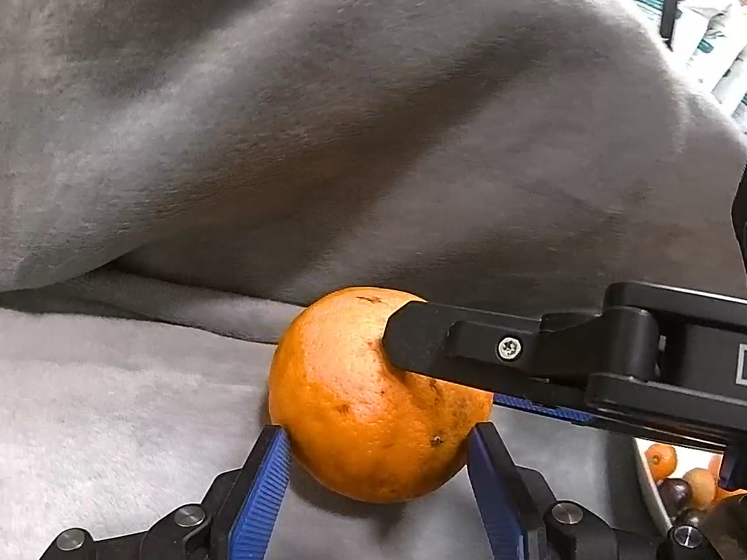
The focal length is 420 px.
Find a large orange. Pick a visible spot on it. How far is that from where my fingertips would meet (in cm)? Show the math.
Where the fingertips would meet: at (380, 434), depth ≈ 13.1 cm
Large orange: at (361, 402), depth ≈ 11.6 cm
Forward = object depth − fingertip depth = 11.6 − 13.1 = -1.5 cm
Right of the fingertips ≈ -0.5 cm
Down from the fingertips ≈ -1.3 cm
Distance = √(forward² + right² + down²) = √((-1.5)² + (-0.5)² + (-1.3)²) = 2.0 cm
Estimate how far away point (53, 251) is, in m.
0.123
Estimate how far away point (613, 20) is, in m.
0.117
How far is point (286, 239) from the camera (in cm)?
17.6
